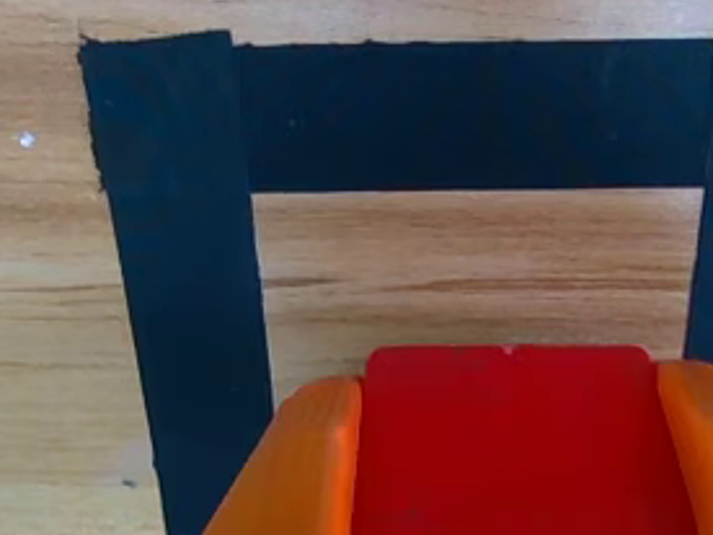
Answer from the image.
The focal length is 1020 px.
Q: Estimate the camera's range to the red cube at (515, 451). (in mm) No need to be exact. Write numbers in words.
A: one hundred twenty-two millimetres
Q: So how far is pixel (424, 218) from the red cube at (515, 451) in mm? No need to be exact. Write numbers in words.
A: thirty-seven millimetres
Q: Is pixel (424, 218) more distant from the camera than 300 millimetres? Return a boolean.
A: false
